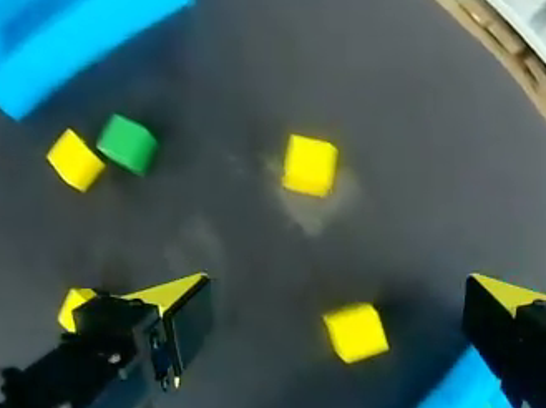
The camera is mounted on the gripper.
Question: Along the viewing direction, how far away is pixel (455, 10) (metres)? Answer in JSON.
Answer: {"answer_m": 1.208}

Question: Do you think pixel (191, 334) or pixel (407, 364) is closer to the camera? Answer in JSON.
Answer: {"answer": "pixel (191, 334)"}

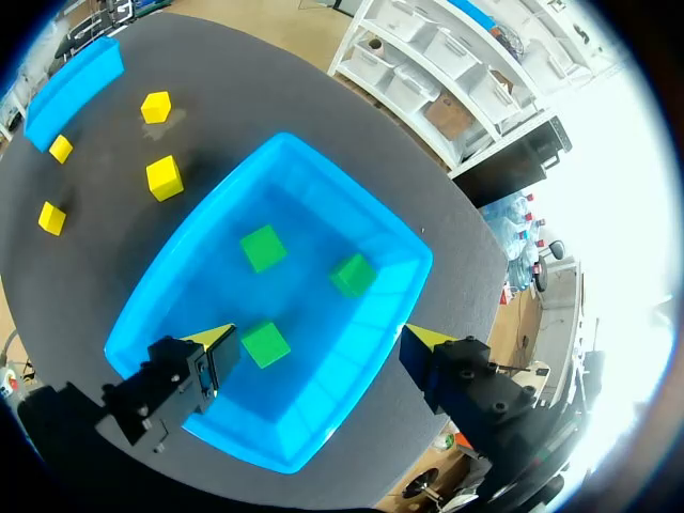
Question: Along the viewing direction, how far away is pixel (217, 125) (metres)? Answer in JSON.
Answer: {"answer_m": 0.217}

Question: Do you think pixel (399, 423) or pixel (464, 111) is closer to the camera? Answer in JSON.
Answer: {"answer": "pixel (399, 423)"}

